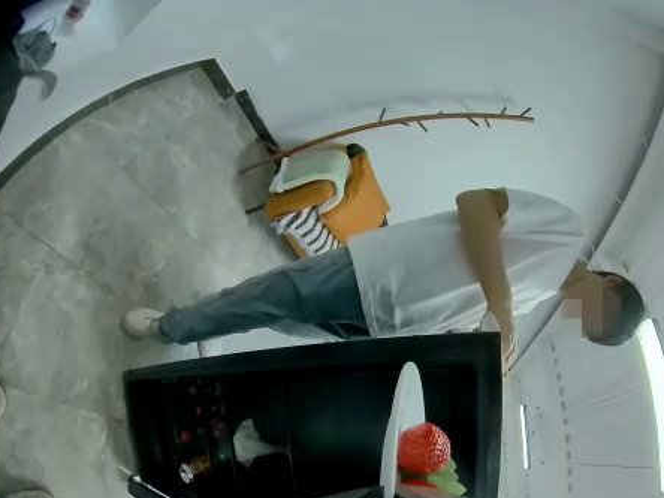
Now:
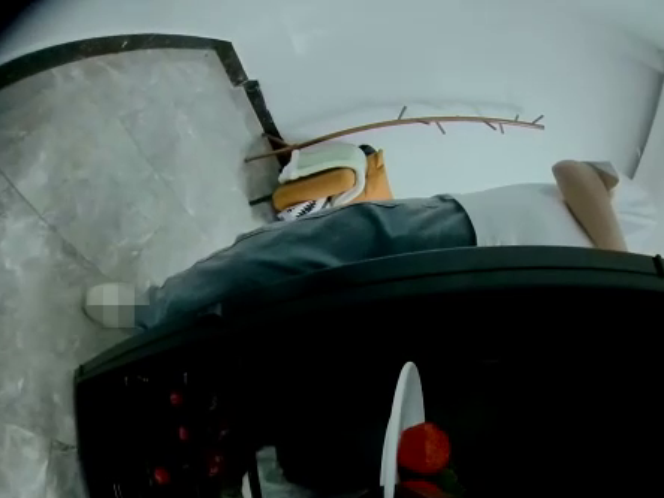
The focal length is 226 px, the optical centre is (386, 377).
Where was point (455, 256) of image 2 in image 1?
[285, 350]
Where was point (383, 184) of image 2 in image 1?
[366, 187]
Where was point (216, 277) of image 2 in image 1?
[211, 319]
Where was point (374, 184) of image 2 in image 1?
[356, 189]
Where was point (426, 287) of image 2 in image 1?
[274, 364]
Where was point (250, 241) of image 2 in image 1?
[227, 299]
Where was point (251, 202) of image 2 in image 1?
[248, 212]
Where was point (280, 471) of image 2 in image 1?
[256, 434]
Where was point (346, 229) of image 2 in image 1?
[277, 294]
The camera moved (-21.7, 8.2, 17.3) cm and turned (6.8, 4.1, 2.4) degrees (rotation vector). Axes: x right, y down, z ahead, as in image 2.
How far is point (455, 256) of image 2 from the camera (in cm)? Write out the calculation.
Same point in image 1: (285, 350)
Lens distortion: too large to triangulate
Depth ≈ 13.4 cm
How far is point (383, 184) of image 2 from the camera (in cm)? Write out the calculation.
Same point in image 1: (366, 187)
Lens distortion: too large to triangulate
Depth ≈ 97.3 cm
